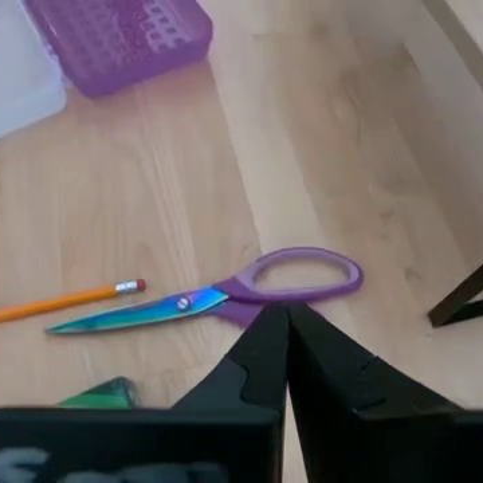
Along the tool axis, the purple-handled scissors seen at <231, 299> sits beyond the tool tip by sixteen centimetres.
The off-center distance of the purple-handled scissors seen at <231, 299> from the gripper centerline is two centimetres to the left.
